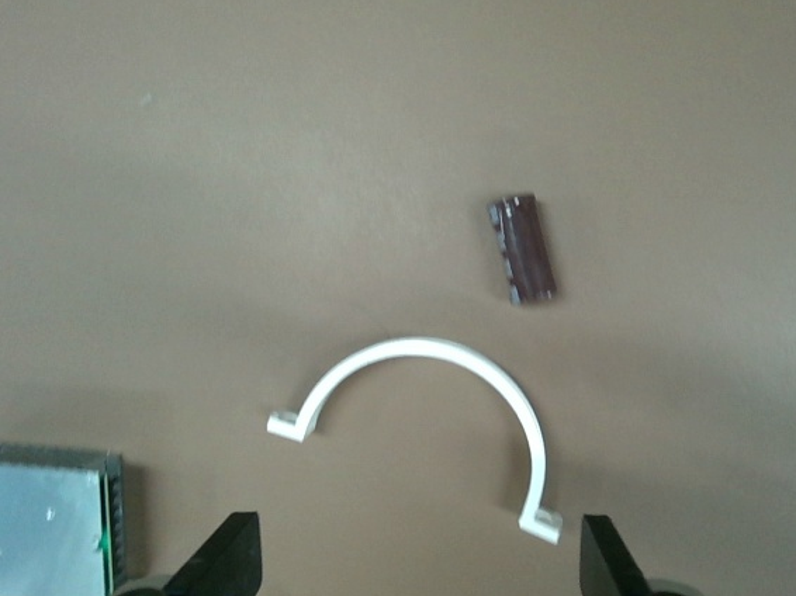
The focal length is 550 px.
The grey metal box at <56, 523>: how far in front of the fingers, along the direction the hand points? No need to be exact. 7 inches from the fingertips.
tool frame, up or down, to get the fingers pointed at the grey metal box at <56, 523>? It's down.
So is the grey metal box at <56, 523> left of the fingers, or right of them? Left, no doubt.
